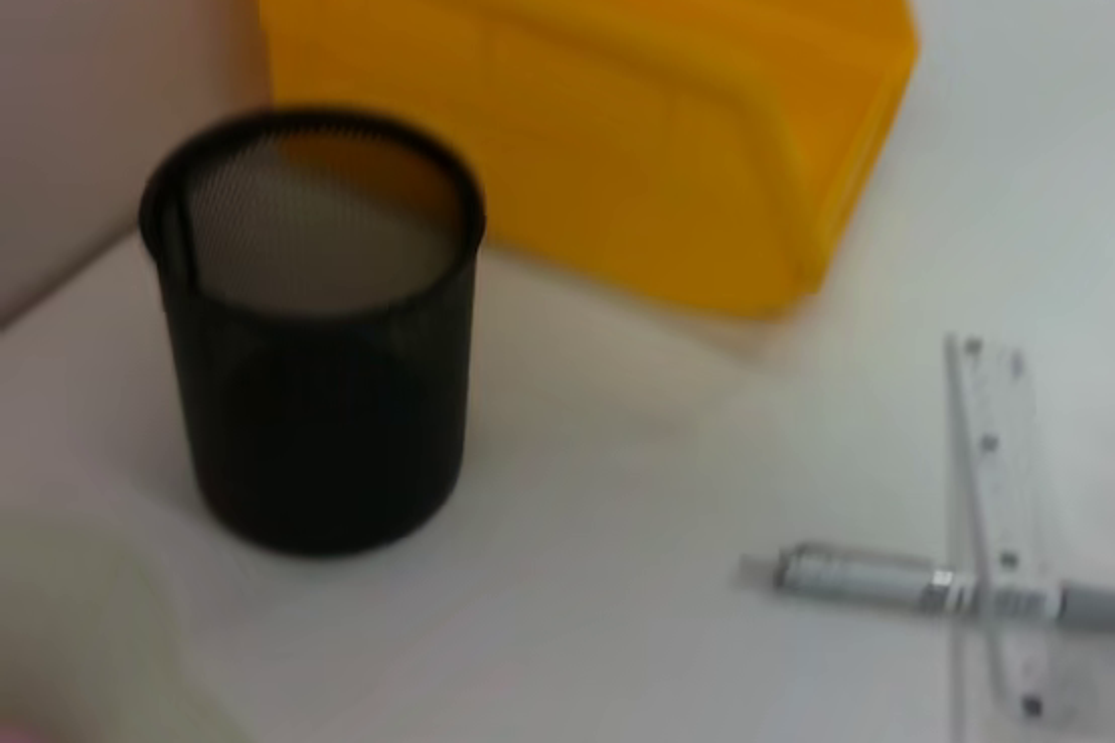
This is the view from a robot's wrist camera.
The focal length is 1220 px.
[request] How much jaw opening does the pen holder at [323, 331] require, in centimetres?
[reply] ~7.4 centimetres
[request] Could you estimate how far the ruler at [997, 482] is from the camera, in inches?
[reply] ~15.9 inches
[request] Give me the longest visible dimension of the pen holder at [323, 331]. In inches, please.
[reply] ~4.9 inches
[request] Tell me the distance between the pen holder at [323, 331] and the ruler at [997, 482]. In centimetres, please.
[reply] ~23.2 centimetres
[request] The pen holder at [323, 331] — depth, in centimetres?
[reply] ~28.5 centimetres
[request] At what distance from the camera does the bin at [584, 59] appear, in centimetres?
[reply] ~37.7 centimetres
